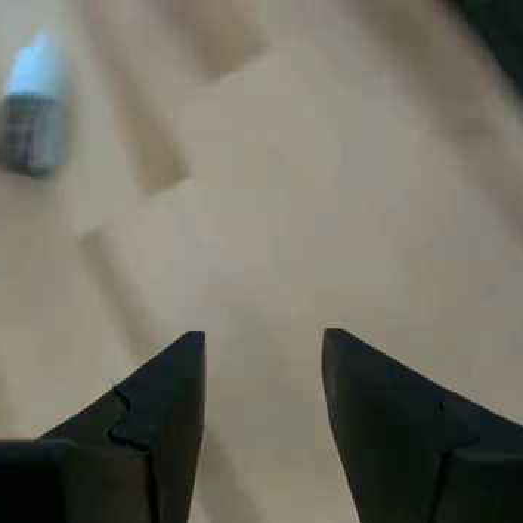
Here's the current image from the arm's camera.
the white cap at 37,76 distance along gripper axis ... 2.8 in
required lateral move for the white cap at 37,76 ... left
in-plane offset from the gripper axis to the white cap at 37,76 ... 2.8 in to the left / 2.4 in up
